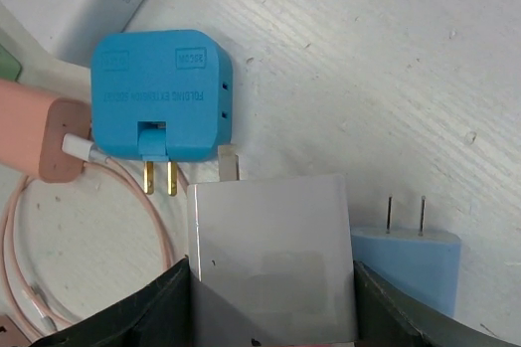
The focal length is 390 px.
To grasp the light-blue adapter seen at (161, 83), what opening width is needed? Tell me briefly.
Maybe 6.5cm.
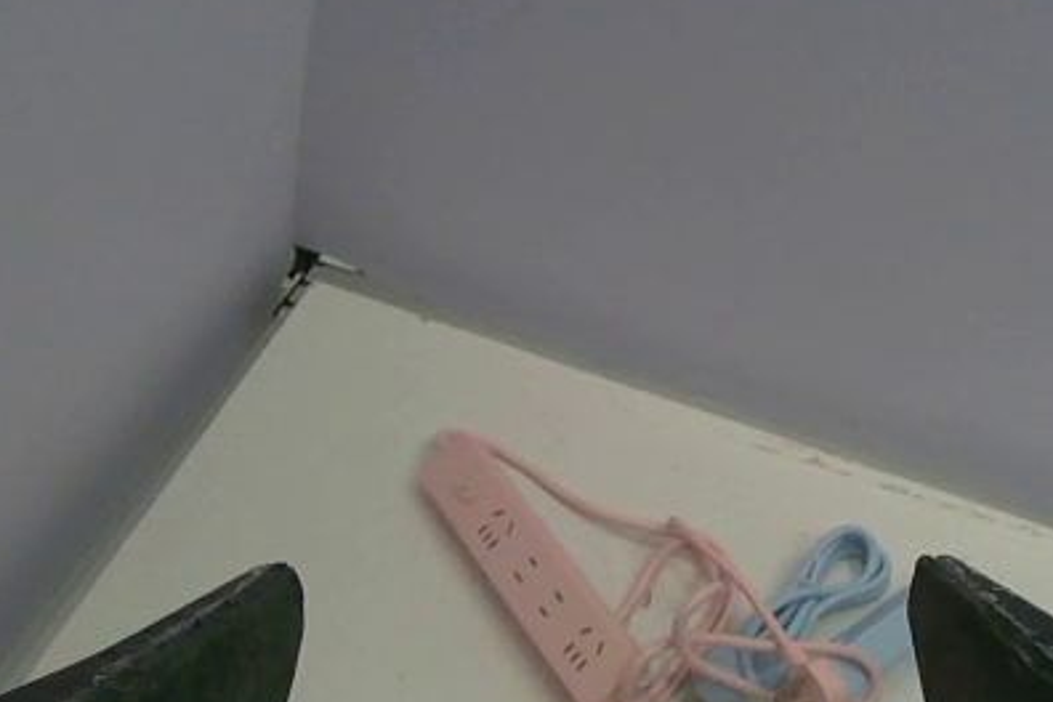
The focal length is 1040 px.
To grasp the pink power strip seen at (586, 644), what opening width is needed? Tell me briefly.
Maybe 4.9cm.
